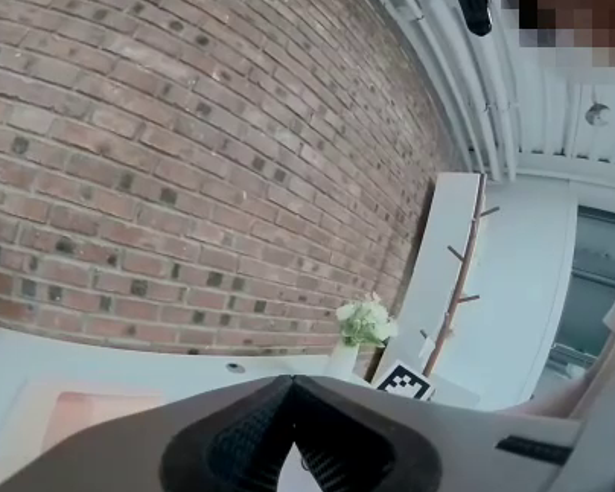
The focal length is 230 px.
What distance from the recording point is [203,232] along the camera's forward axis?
22.10 inches

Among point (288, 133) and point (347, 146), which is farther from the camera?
point (347, 146)

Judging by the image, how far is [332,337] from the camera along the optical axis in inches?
39.62

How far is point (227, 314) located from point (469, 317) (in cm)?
222.1

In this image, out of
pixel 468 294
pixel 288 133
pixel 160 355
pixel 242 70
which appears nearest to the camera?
pixel 160 355

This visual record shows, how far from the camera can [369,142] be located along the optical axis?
37.49 inches

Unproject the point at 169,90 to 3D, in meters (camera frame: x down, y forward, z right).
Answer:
(-0.377, 0.441, -0.320)

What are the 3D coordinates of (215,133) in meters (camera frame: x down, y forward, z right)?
(-0.293, 0.537, -0.232)

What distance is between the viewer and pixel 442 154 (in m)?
1.557

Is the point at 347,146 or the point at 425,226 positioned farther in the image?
the point at 425,226

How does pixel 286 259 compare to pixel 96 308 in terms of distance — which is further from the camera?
pixel 286 259

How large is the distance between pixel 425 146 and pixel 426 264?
2.430 ft

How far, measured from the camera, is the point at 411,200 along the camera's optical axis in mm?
1294

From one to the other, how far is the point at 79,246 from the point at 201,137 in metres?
0.382

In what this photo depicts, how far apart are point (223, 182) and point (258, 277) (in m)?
0.303

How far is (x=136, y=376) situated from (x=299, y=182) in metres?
0.701

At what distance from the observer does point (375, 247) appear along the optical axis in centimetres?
110.5

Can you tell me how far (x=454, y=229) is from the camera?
4.013 ft

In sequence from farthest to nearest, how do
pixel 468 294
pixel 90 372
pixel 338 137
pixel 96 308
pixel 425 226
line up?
pixel 468 294 > pixel 425 226 > pixel 338 137 > pixel 96 308 > pixel 90 372

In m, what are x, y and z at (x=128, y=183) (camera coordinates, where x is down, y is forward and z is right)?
(-0.146, 0.425, -0.395)

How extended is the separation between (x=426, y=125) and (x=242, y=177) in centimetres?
133.5

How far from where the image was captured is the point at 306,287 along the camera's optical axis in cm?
84.0

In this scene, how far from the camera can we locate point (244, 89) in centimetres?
56.2
